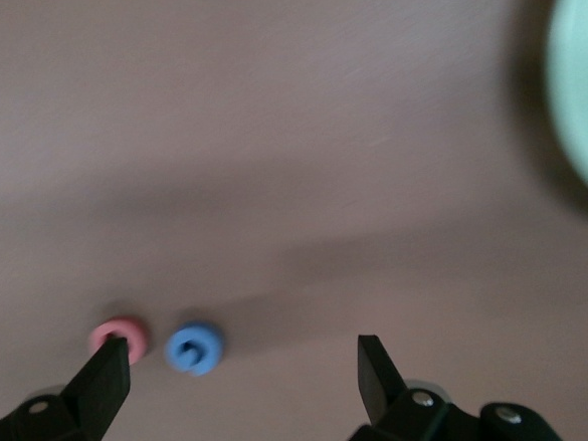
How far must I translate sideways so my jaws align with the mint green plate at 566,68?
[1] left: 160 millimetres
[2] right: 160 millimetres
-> 2
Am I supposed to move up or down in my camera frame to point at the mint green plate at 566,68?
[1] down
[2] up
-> 2
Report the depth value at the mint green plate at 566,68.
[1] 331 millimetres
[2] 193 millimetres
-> 2
